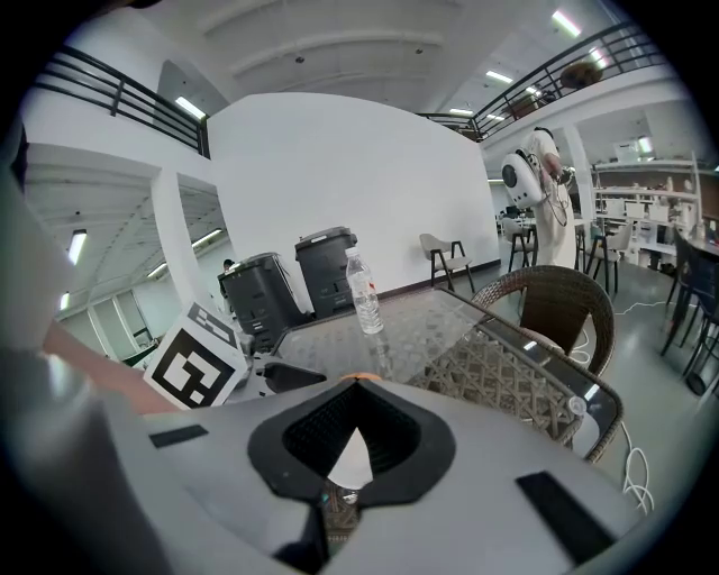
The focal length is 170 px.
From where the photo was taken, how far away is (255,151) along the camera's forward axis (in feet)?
5.216

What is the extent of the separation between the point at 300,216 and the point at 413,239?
4.872 feet

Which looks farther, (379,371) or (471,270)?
(471,270)

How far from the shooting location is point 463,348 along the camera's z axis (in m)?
0.313

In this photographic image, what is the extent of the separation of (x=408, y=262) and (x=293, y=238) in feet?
5.012

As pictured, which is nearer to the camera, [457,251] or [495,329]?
[495,329]

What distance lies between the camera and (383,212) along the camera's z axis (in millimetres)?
2005

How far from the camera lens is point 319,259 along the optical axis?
56.34 inches

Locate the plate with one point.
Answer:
(351, 459)

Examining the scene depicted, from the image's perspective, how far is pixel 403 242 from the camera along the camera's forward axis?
214.0cm

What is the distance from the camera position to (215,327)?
0.413 feet

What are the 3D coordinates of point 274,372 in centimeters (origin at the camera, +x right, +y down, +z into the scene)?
(-10.8, 10.1, 19.2)

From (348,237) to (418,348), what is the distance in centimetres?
125.2

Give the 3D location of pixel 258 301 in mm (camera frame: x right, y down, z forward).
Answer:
(-931, 76, 1443)

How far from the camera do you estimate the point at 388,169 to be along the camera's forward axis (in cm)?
183.8

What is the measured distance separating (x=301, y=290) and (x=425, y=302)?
1.921 metres

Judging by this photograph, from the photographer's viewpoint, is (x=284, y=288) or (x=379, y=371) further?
(x=284, y=288)

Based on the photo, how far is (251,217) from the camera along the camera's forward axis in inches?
73.08
